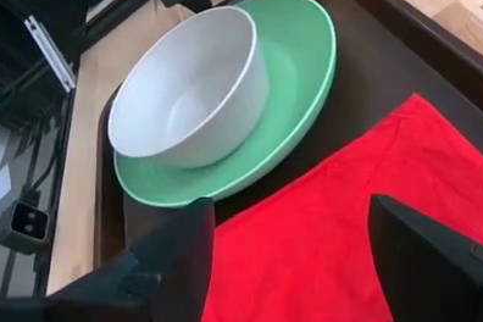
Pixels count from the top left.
Operator: Please estimate the fingertips' distance from the red napkin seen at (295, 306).
(1) 99mm (2) 164mm
Robot: (2) 164mm
